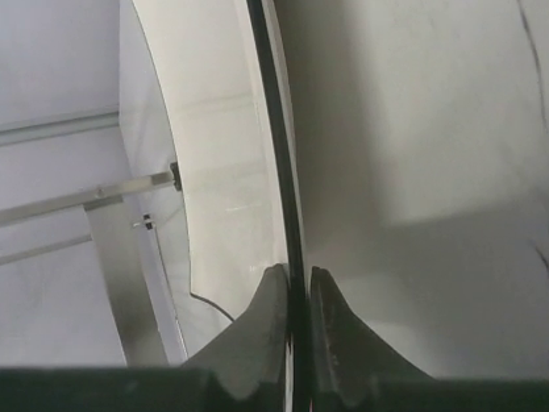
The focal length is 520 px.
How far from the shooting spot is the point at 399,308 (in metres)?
0.138

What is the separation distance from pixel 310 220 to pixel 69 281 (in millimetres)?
775

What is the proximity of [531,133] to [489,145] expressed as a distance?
10 mm

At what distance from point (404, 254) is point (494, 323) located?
0.032m

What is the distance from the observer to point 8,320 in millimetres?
829

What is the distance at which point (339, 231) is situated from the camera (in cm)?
16.4

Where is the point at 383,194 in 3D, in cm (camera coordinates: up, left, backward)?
(0.3, -2.9, -13.4)

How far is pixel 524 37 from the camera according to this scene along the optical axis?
0.267 ft

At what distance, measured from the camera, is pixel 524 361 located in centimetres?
9.6

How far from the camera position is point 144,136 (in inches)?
22.92

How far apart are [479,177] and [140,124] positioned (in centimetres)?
54.2

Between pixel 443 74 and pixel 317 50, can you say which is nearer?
pixel 443 74

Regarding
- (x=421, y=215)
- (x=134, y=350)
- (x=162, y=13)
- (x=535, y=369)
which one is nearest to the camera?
(x=535, y=369)

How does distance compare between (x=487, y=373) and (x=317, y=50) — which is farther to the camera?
(x=317, y=50)

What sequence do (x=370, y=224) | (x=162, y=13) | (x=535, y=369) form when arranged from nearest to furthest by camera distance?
(x=535, y=369)
(x=370, y=224)
(x=162, y=13)

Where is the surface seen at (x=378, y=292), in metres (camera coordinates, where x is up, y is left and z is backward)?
(-0.026, -0.031, -0.148)

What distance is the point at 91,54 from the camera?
67.4 cm

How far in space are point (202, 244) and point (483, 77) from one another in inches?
8.85

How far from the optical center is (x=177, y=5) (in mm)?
251

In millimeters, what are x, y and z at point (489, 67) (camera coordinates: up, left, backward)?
(25, -38, -90)

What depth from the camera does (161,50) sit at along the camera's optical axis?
290mm

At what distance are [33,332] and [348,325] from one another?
2.809 ft

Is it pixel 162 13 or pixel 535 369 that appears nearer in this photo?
pixel 535 369
